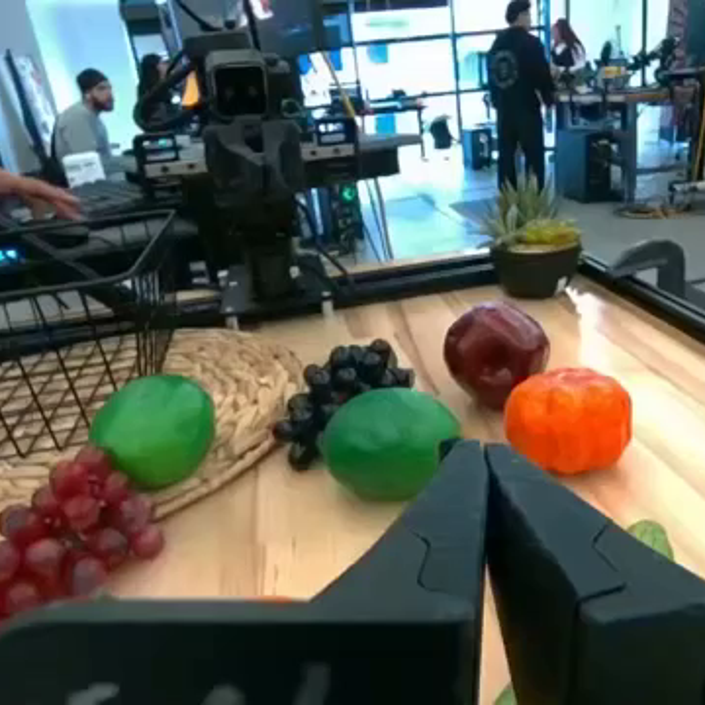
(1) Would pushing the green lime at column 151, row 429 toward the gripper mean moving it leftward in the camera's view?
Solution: no
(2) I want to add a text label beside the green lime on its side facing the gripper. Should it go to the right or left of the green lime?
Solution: right
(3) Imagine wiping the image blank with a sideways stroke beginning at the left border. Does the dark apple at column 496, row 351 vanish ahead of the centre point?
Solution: no
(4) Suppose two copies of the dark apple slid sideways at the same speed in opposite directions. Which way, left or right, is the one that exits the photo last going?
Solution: left
